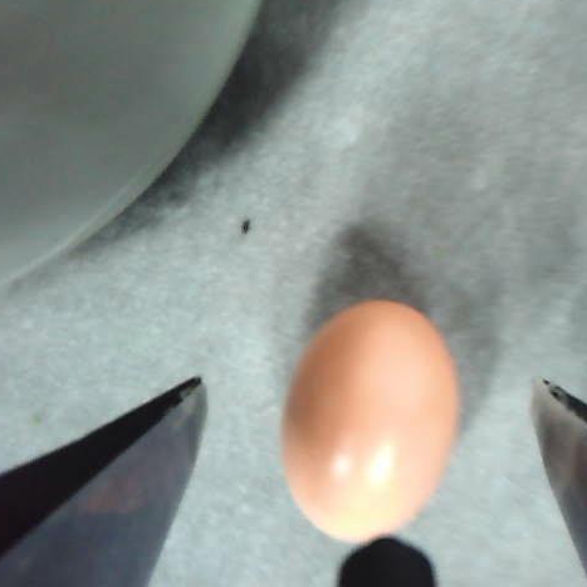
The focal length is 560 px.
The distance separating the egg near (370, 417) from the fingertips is 0.9cm.
